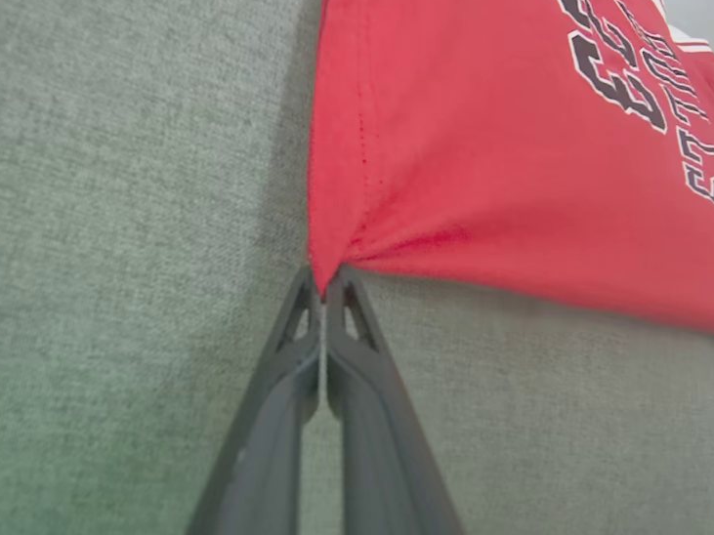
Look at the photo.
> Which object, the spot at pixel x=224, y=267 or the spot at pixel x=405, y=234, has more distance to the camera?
Looks like the spot at pixel x=405, y=234.
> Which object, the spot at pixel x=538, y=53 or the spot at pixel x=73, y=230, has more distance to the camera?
Looks like the spot at pixel x=538, y=53.
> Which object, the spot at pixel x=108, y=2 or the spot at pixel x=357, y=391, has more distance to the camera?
Looks like the spot at pixel x=108, y=2.
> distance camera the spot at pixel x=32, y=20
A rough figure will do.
Close to 10 centimeters.
